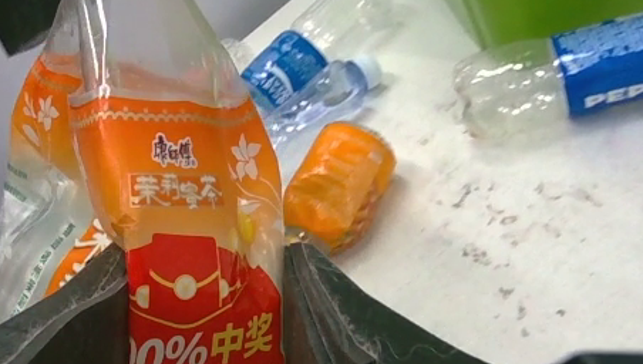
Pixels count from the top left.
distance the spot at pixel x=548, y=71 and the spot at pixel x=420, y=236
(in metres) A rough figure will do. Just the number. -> 0.14
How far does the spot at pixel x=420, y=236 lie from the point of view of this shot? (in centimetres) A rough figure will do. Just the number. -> 45
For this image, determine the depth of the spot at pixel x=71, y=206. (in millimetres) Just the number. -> 138
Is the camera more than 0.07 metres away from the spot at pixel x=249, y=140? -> yes
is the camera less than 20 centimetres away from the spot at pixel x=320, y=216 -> no
